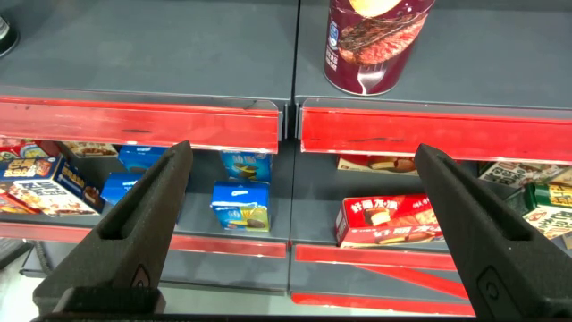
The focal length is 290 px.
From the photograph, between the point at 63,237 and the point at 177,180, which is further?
the point at 63,237

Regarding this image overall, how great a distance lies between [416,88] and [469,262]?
17.7 centimetres

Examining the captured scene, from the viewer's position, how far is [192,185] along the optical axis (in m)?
0.618

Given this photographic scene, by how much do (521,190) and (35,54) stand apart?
67.8 cm

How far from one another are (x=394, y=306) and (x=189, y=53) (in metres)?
0.824

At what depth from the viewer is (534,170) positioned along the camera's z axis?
0.504 meters

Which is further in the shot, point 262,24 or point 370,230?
point 370,230

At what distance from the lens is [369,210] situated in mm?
483

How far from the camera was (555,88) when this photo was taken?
22.9 centimetres

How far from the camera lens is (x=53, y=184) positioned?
49.3 centimetres

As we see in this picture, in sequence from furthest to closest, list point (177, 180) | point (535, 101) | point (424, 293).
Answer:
1. point (424, 293)
2. point (535, 101)
3. point (177, 180)

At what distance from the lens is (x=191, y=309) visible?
947mm

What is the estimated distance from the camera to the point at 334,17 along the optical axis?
19.5cm

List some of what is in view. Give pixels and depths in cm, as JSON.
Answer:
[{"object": "maroon can", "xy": [380, 40], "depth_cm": 19.1}]

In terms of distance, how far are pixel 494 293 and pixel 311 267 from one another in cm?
79.6

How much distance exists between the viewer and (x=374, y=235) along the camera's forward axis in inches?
19.63

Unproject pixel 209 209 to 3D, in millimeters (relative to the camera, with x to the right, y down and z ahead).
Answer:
(-151, 98, 587)

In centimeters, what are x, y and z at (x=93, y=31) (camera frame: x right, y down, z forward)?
(-19.1, -12.9, 28.9)
